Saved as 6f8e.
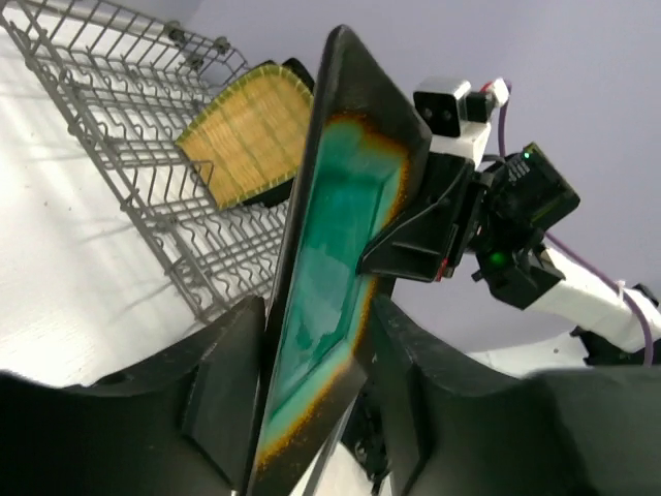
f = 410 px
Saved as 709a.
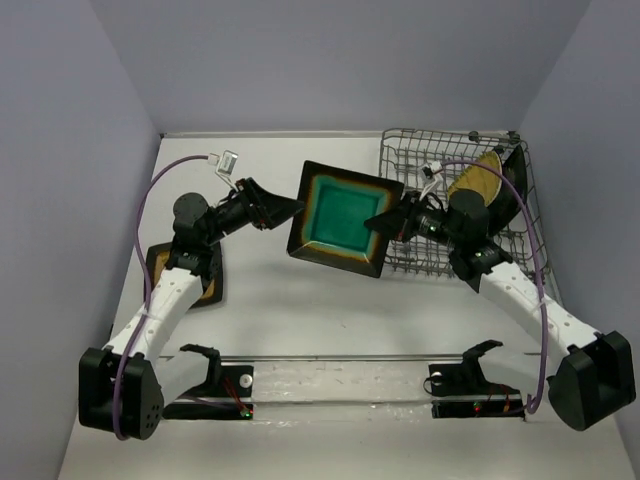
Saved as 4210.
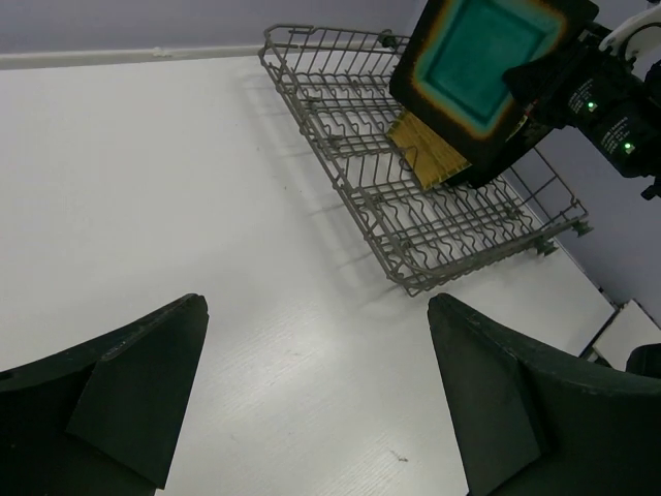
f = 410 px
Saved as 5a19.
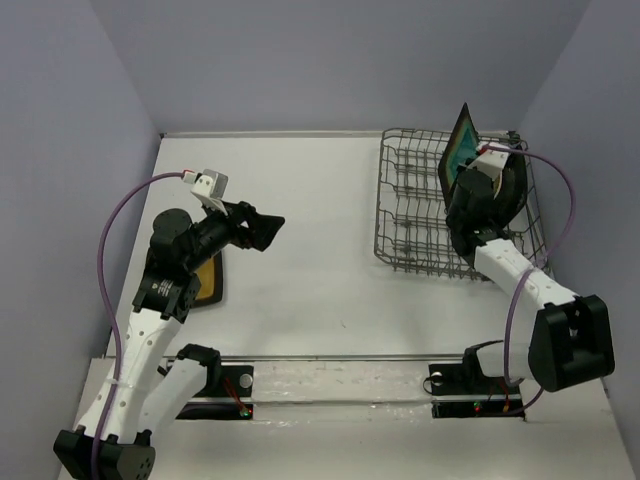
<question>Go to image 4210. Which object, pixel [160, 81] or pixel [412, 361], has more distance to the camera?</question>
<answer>Pixel [160, 81].</answer>
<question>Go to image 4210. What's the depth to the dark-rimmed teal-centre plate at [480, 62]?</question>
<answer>50.3 centimeters, roughly.</answer>
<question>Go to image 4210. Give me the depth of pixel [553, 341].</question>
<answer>The depth is 61.0 centimeters.</answer>
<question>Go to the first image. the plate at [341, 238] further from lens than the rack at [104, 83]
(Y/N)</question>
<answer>N</answer>
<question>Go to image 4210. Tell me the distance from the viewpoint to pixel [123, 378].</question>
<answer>Around 9.1 centimeters.</answer>
